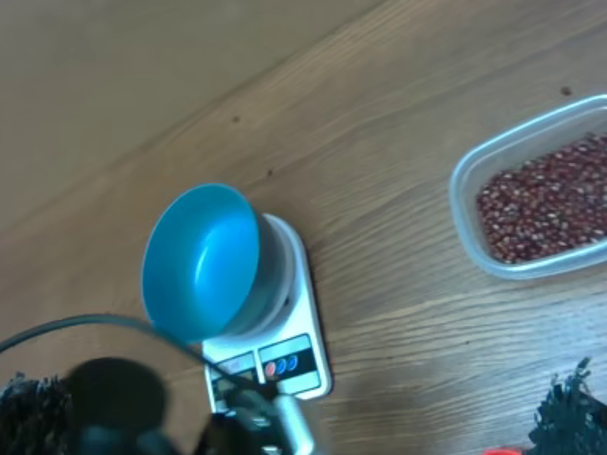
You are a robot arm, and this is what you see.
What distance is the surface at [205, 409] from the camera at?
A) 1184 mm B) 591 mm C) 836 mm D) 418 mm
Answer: B)
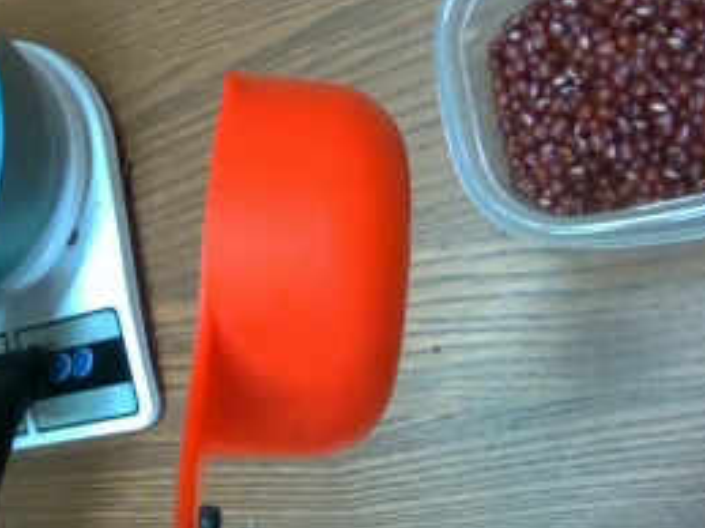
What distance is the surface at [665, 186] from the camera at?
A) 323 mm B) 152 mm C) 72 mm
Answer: A)
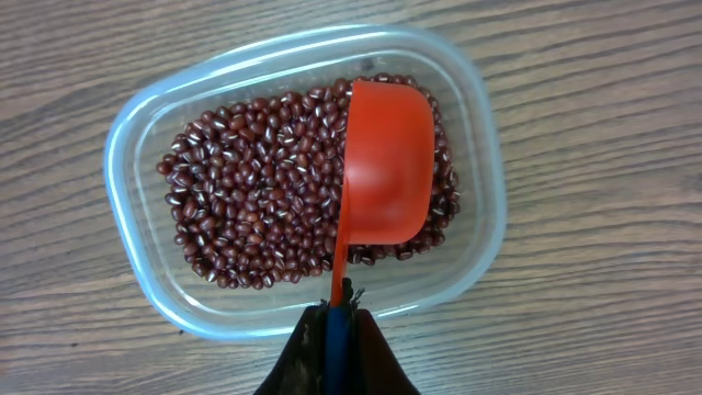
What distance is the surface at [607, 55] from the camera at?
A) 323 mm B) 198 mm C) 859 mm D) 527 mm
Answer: B)
